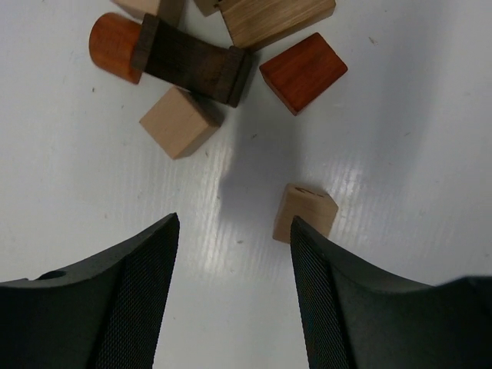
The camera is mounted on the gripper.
**Question:** Measuring how far the reddish wedge at column 304, row 73 is from the red-orange cylinder at column 111, row 45, with the tape's end hooked on the red-orange cylinder at column 111, row 45, which way does the tape run across the photo: right or left?
1: left 2: right
**Answer:** 2

**Question:** If I want to set a napkin beside the reddish wedge at column 304, row 73 on the side facing the red-orange cylinder at column 111, row 45, which side of the reddish wedge at column 304, row 73 is that in the image, left or right?
1: right 2: left
**Answer:** 2

